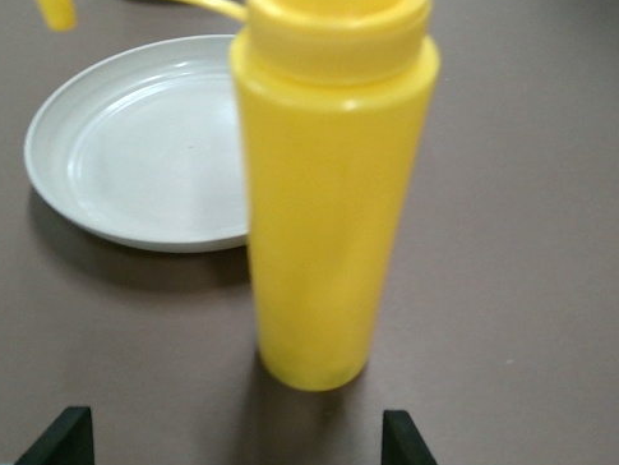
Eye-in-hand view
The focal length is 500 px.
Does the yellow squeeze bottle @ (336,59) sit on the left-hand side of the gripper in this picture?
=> no
